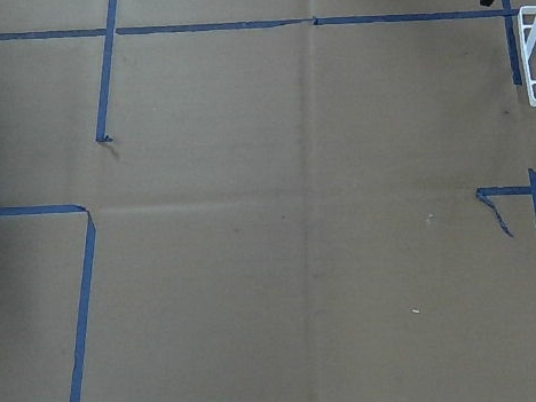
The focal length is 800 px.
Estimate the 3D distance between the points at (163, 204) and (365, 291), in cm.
24.7
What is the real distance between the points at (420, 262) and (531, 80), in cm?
26.0
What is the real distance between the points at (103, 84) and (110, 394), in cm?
37.4
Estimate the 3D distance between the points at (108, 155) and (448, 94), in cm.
40.0
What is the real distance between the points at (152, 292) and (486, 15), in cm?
51.7
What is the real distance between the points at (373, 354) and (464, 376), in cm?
9.2
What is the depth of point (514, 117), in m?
0.911
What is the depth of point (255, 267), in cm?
85.7
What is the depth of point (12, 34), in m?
0.999
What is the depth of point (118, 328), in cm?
83.5
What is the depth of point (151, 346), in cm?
82.8
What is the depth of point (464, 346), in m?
0.806
